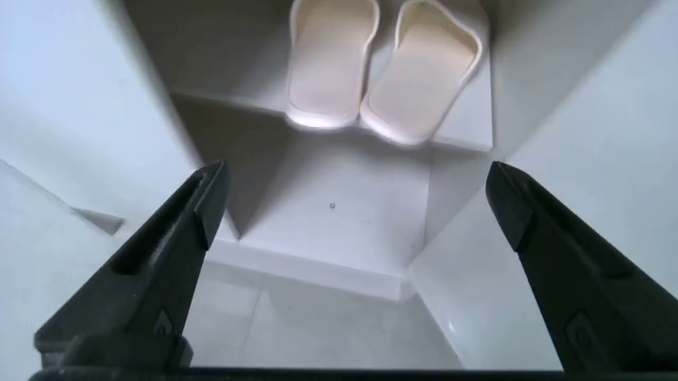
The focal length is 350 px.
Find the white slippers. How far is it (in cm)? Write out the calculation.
Position in the image: (329, 64)
Opposite edges: (289, 60), (365, 64)
Span in pixels = sqrt((365 - 289)^2 + (64 - 60)^2) = 76 px
Physical span ≈ 7.4 cm
Distance from the camera = focal length * physical span / span in pixels = 350 * 7.4 / 76 = 34.1 cm
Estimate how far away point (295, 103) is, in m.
0.323
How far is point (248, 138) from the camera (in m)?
0.562
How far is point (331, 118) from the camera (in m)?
0.318
